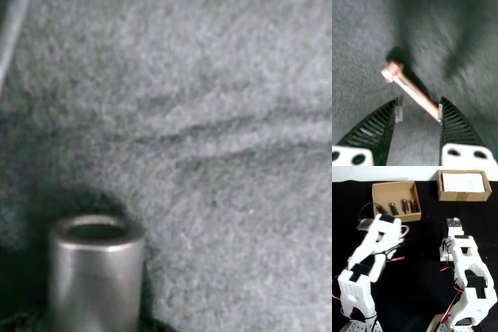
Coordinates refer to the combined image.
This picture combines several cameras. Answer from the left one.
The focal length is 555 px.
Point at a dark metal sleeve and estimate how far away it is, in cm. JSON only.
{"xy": [94, 309], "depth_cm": 12.0}
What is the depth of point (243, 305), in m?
0.154
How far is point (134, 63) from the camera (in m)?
0.134
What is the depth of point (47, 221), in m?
0.147
